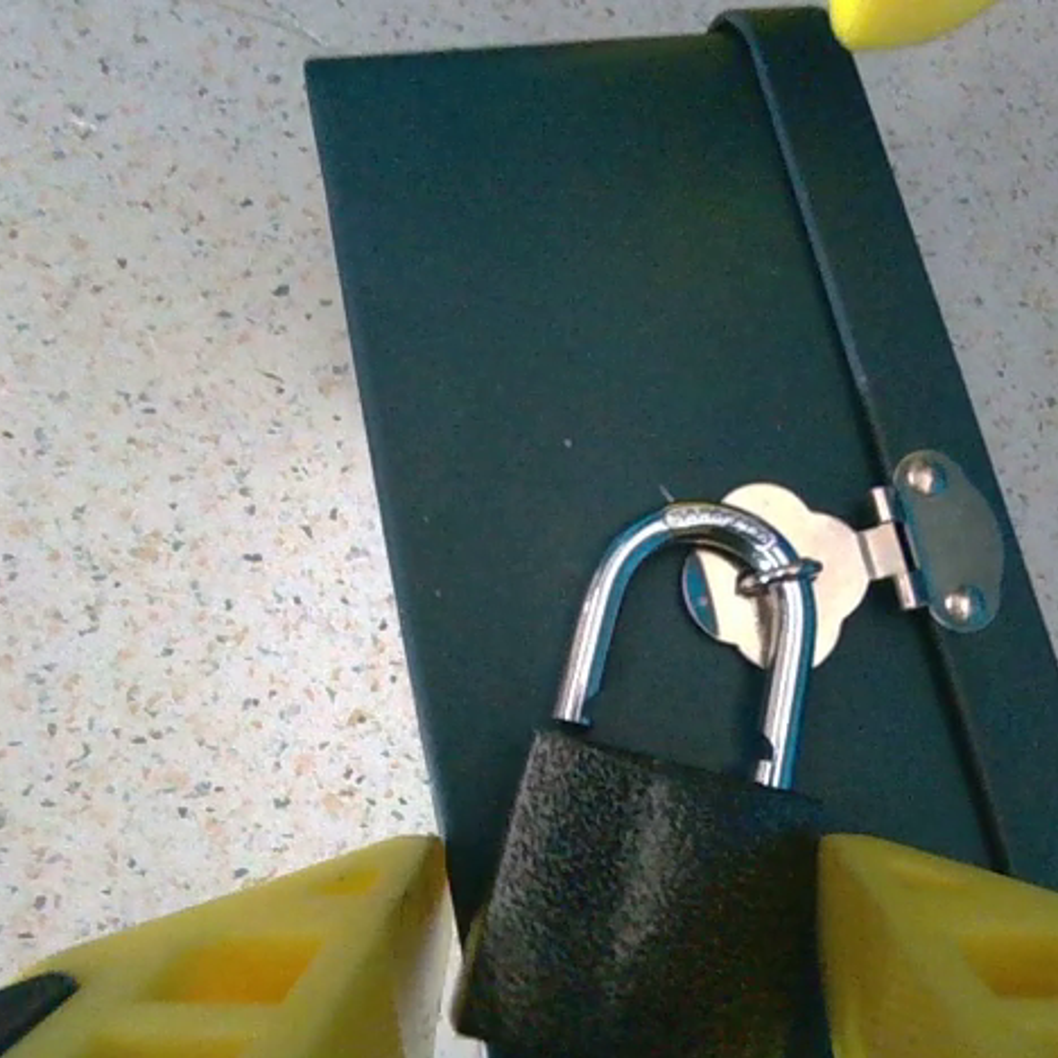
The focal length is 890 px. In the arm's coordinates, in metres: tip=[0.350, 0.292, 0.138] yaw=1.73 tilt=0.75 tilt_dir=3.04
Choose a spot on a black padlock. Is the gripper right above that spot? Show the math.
Black padlock: pixel (640, 907)
Going straight down, the gripper lands at: (631, 880)
Gap right in the image: about -0.001 m
Gap up in the image: about -0.002 m
Image right, in the arm's axes = (cos(yaw), sin(yaw)) = (cos(1.73), sin(1.73)) = (-0.159, 0.987)
Image up, in the arm's axes = (-sin(yaw), cos(yaw)) = (-0.987, -0.159)
Move = gap right * image right + gap up * image up = -0.001 * (-0.159, 0.987) + (-0.002) * (-0.987, -0.159) = (0.002, -0.001) m
Goal = tip + move = (0.350, 0.292) + (0.002, -0.001) = (0.352, 0.291) m
Distance to move = sqrt(0.002^2 + (-0.001)^2) = 0.002 m
Lined up (within 0.02 m)? 0.002 < 0.02, so yes
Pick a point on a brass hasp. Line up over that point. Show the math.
Brass hasp: pixel (946, 541)
Going straight down, the gripper lands at: (631, 880)
Gap right in the image: about 0.040 m
Gap up in the image: about 0.038 m
Image right, in the arm's axes = (cos(yaw), sin(yaw)) = (cos(1.73), sin(1.73)) = (-0.159, 0.987)
Image up, in the arm's axes = (-sin(yaw), cos(yaw)) = (-0.987, -0.159)
Move = gap right * image right + gap up * image up = 0.040 * (-0.159, 0.987) + 0.038 * (-0.987, -0.159) = (-0.044, 0.033) m
Goal = tip + move = (0.350, 0.292) + (-0.044, 0.033) = (0.306, 0.325) m
Distance to move = sqrt((-0.044)^2 + 0.033^2) = 0.055 m
Lined up before moving (within 0.02 m)? 0.055 >= 0.02, so no
